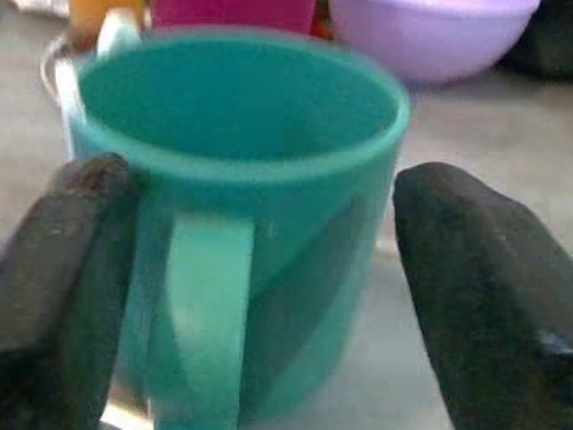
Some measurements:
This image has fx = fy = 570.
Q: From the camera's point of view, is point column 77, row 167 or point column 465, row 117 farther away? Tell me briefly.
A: Looks like point column 465, row 117.
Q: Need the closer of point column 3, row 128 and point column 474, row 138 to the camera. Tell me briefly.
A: Point column 3, row 128, it seems.
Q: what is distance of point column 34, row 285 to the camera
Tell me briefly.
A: Its depth is about 6.1 cm.
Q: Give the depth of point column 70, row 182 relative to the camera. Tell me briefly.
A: Approximately 8.6 cm.
